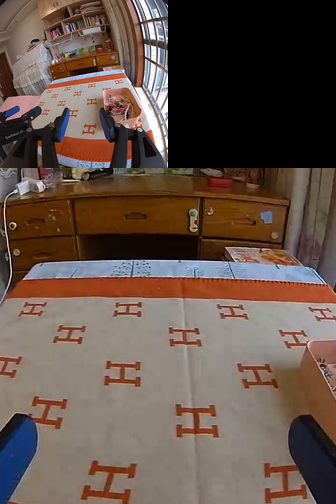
Under 90 cm from the camera, the cream blanket at x=151, y=372?
Yep
Estimate how far from the lens pixel x=132, y=283 is. Reply in plain English.
56.4 cm, roughly.
camera to the wooden desk at x=141, y=216 distance pls
Reply in plain English.
I'd estimate 107.4 cm.
